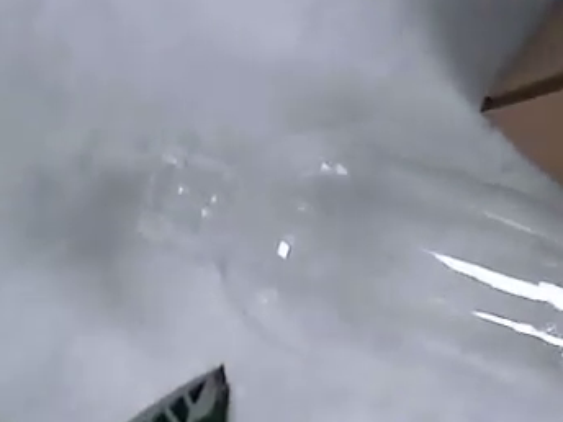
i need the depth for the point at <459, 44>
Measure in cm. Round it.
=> 17
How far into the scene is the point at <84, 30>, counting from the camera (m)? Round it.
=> 0.15
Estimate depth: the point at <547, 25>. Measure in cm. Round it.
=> 16
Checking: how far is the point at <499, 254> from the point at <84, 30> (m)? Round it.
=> 0.10
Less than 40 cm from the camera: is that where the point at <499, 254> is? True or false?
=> true
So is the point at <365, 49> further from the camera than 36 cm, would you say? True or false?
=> false
